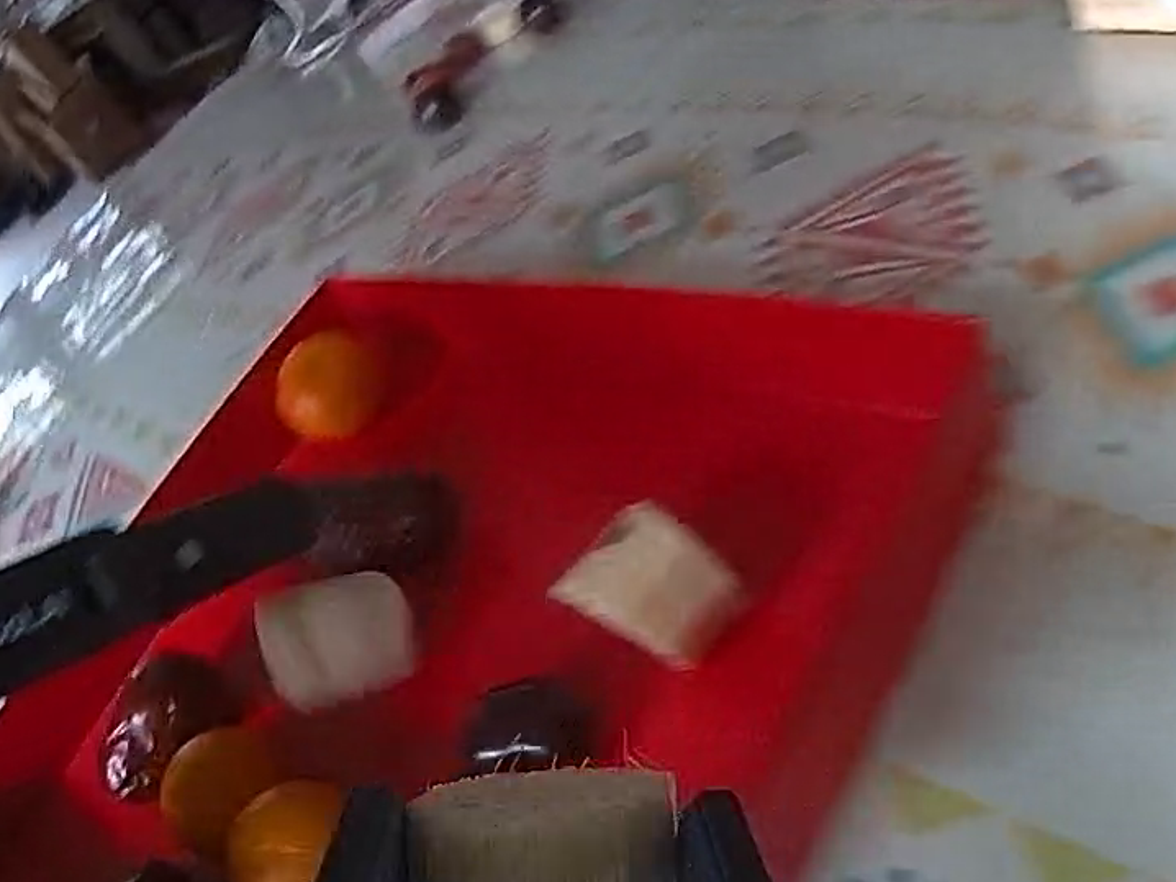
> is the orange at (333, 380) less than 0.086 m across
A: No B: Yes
B: Yes
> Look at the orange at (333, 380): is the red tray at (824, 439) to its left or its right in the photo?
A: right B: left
A: right
